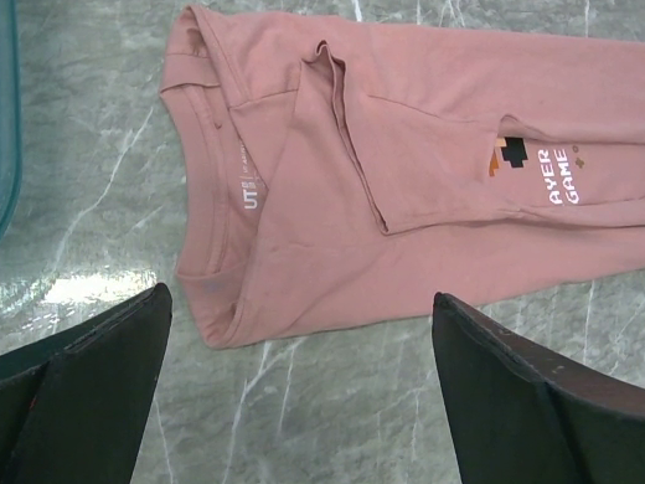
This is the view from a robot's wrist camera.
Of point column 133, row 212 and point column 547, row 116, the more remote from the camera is point column 547, row 116.
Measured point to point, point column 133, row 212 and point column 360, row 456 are 23 centimeters apart.
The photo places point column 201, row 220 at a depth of 34 centimeters.
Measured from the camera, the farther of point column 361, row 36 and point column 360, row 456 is point column 361, row 36.
